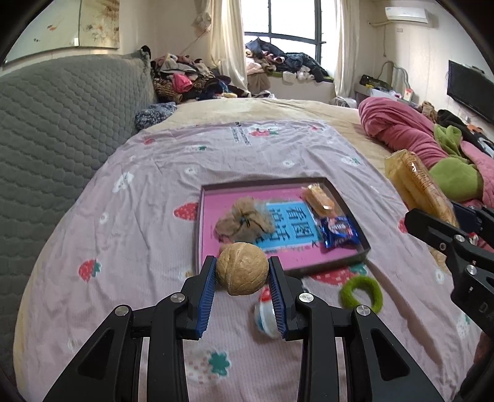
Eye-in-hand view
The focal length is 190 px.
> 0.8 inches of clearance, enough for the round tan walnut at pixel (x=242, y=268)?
No
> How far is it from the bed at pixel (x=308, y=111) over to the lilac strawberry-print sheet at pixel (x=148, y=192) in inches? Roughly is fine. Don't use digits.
Forty-three inches
